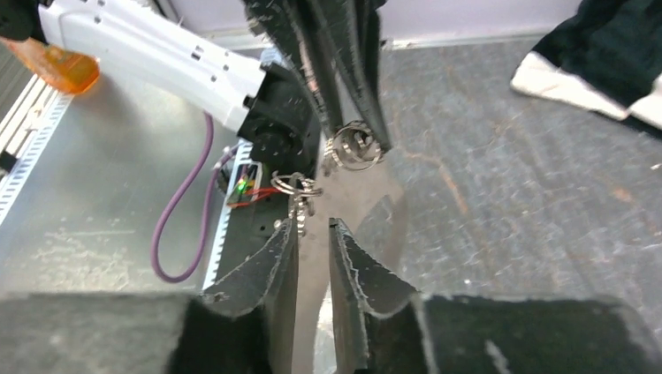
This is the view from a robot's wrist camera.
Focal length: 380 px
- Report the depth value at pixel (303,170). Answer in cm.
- It's 46.5 cm away.
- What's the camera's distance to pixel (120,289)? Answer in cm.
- Roughly 44.7 cm.
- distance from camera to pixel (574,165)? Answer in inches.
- I'd say 17.9 in.
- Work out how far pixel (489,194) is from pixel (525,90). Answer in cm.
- Estimated: 16.6 cm.
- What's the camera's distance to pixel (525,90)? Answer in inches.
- I'd say 20.1 in.
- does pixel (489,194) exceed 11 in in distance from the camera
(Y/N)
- Y
